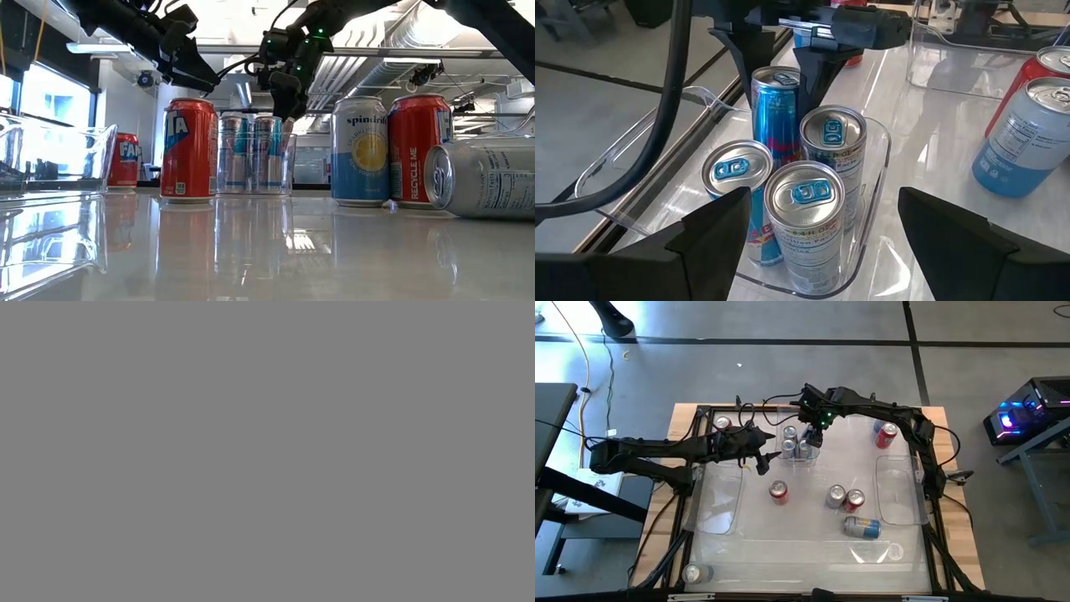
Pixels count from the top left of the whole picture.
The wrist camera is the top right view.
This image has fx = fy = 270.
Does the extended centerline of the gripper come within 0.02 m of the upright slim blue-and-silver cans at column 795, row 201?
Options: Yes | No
No
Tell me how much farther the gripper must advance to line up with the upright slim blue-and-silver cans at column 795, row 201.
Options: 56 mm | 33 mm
56 mm
